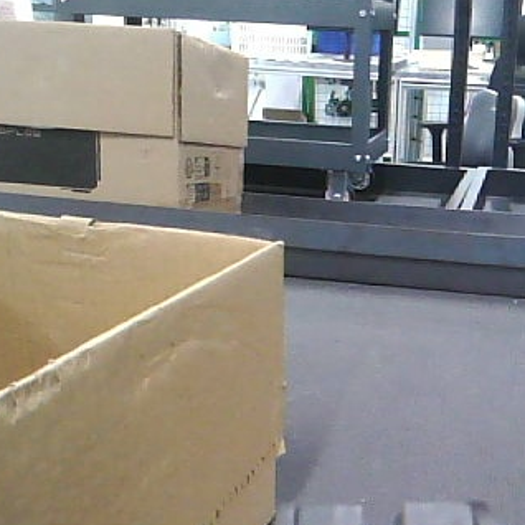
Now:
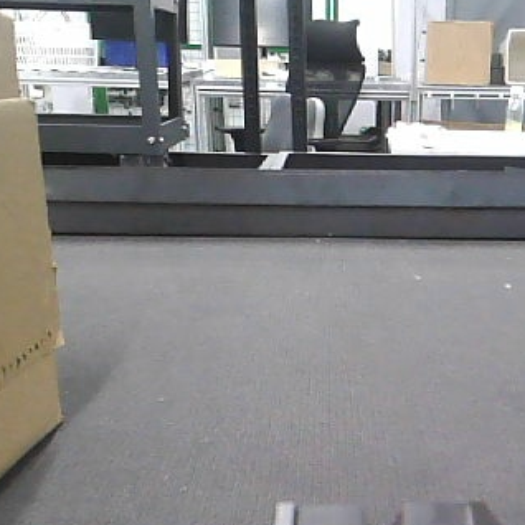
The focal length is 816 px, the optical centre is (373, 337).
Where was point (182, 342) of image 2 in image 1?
[382, 427]
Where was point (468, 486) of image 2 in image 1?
out of view
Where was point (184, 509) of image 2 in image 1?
out of view
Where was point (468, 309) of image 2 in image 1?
out of view
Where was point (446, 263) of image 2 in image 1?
out of view
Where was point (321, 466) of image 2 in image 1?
out of view
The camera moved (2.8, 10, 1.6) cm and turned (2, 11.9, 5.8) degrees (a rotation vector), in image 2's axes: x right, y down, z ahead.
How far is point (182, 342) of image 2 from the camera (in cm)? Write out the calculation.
Match in image 1: (382, 427)
Lens distortion: small
With the camera's turn undone = (382, 427) rotated by (-2, -11.9, -5.8) degrees = (221, 465)
Disparity in y = 465 - 342 = 123 px
Pixels from centre = 465 - 337 = 128 px
Depth = (focal length * move down - pixels from centre * move ahead) / disparity = (816 * 10 - 128 * 1.6) / 123 = (8160 - 204.8) / 123 = 7955.2 / 123 = 64.7 cm
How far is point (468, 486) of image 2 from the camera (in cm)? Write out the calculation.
Match in image 1: out of view, so can't triangulate
Depth by eye ~ 44.9 cm
